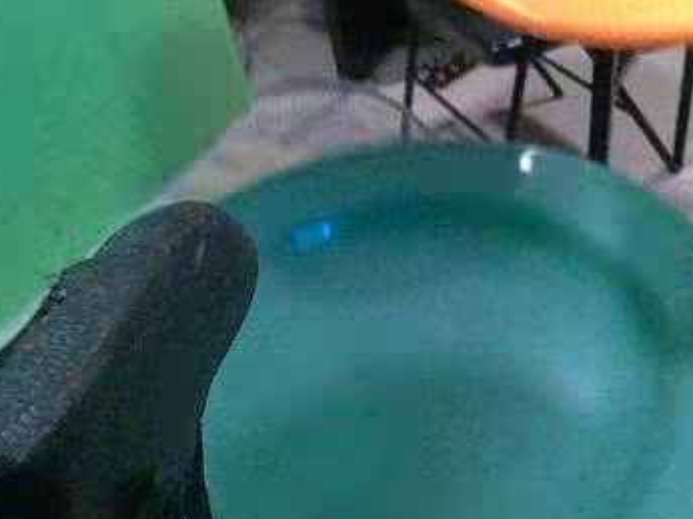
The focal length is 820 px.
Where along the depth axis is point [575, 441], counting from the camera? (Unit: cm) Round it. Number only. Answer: 24
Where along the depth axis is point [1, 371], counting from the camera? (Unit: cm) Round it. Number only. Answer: 7
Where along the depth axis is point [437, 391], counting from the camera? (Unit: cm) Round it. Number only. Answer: 27
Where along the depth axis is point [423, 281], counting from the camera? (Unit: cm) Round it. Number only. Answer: 31
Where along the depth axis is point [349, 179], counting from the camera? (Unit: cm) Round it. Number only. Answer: 34
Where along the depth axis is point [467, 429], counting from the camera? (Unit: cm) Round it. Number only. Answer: 26
